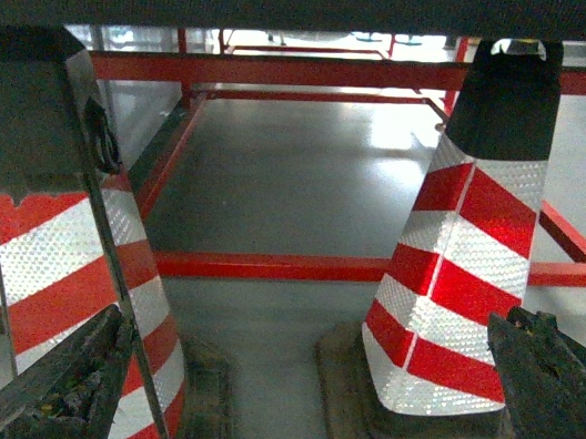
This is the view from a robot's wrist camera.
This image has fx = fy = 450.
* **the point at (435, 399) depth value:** 0.679 metres
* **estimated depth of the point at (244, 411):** 0.786 metres
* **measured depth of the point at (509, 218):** 0.568 metres
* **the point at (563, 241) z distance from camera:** 1.105 metres
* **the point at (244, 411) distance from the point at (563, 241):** 0.857 metres
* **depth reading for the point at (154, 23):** 0.152 metres
